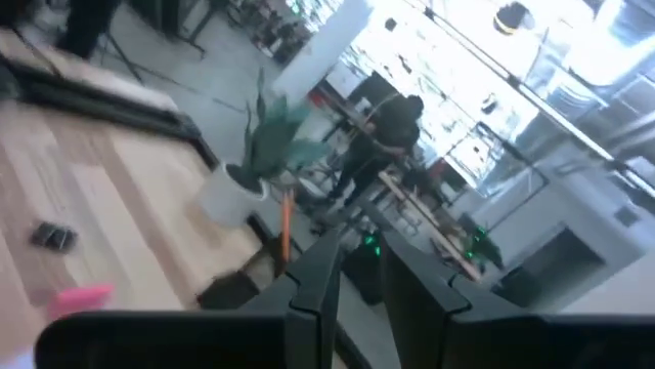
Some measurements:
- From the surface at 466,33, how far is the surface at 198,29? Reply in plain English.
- The 3D distance between the surface at 466,33 and the surface at 198,29 comes to 11.7 ft.
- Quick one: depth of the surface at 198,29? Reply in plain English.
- From the viewpoint of this photo, the surface at 198,29 is 15.3 ft away.
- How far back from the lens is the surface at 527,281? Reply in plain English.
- Judging by eye, the surface at 527,281 is 11.4 ft from the camera.
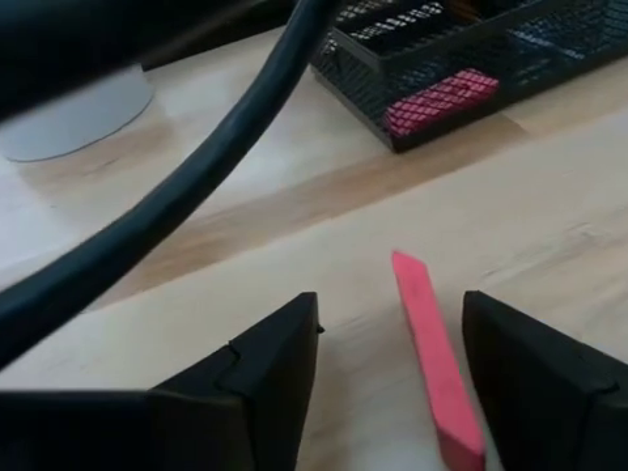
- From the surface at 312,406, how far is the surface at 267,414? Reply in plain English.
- The 3D distance between the surface at 312,406 and the surface at 267,414 comes to 0.1 ft.
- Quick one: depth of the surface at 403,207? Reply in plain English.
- From the viewpoint of this photo, the surface at 403,207 is 0.4 ft away.
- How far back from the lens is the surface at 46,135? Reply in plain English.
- Judging by eye, the surface at 46,135 is 0.8 ft from the camera.
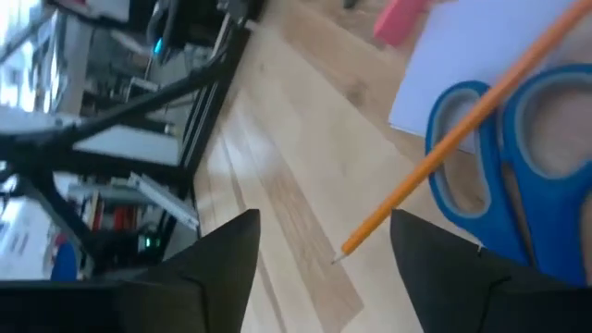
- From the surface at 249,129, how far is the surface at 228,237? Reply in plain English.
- The 3D distance between the surface at 249,129 and the surface at 228,237 comes to 1.1 ft.
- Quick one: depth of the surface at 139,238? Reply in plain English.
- From the viewpoint of this photo, the surface at 139,238 is 2.2 ft away.
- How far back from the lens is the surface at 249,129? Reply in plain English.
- Judging by eye, the surface at 249,129 is 1.3 ft from the camera.
